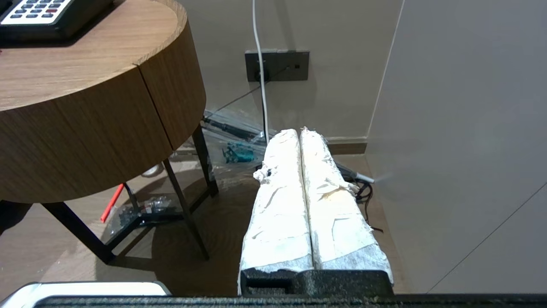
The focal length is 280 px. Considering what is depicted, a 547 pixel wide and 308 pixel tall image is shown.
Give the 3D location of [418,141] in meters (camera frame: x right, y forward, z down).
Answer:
(0.326, 0.609, -0.036)

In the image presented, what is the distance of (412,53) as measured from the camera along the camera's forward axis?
61.4 centimetres

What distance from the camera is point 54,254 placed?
2.588 feet

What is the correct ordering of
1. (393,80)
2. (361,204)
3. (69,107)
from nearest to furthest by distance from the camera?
(69,107), (393,80), (361,204)

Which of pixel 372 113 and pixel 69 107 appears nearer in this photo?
pixel 69 107

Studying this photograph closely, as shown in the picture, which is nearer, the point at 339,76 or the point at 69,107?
the point at 69,107

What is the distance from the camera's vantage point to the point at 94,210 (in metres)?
0.88

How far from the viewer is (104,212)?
0.87 m

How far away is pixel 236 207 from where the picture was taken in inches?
34.55

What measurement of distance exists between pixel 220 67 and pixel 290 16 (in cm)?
23.7

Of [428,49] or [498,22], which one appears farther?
[428,49]

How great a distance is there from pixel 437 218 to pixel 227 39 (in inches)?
25.20

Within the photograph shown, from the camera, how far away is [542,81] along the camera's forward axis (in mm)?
315

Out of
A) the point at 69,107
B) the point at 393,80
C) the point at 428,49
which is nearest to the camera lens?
the point at 69,107

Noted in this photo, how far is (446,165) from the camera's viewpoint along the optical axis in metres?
0.51

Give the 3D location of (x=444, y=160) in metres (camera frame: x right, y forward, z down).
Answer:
(0.325, 0.514, 0.006)

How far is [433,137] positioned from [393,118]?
8.08 inches

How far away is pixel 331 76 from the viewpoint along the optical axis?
2.592 ft

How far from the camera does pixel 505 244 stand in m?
0.38

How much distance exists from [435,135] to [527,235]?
0.786ft

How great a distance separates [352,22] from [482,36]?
334mm

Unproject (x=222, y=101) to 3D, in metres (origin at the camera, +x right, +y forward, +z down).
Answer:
(-0.158, 0.858, -0.175)

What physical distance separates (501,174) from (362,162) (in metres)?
0.61
